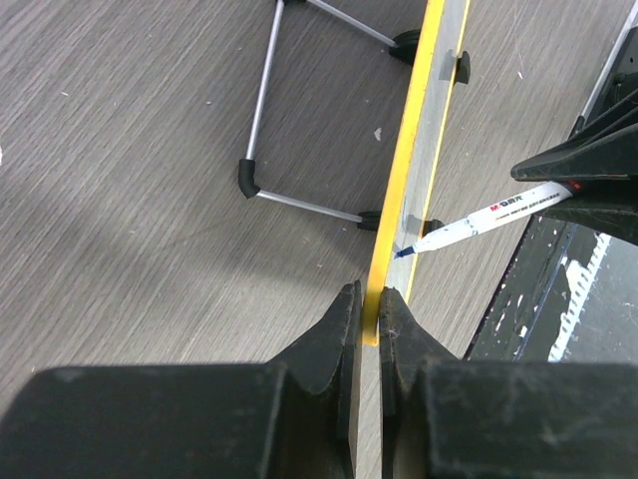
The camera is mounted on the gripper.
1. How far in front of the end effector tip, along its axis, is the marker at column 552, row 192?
5.8 centimeters
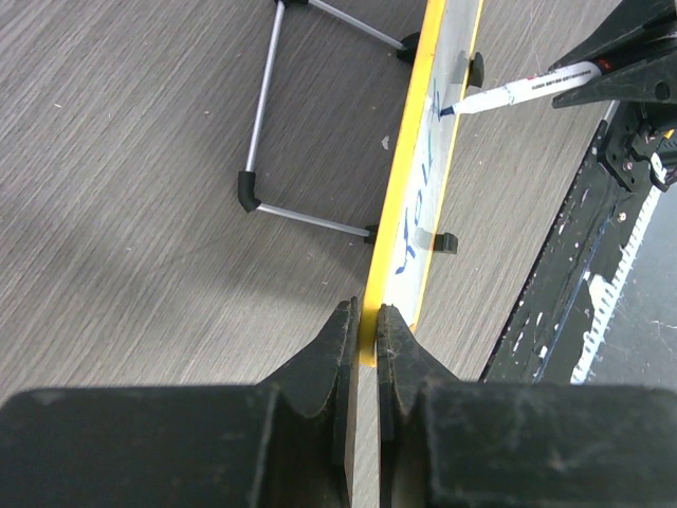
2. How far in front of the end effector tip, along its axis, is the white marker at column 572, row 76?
12.3 centimeters
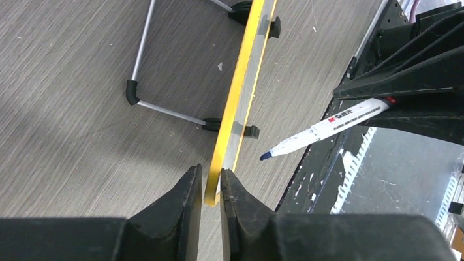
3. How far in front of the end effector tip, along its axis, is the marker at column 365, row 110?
3.4 centimeters
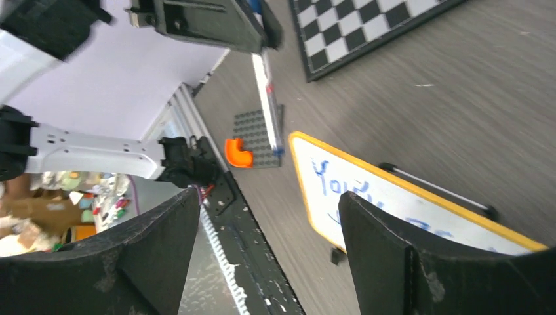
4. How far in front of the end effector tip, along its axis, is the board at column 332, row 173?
10.6 centimeters
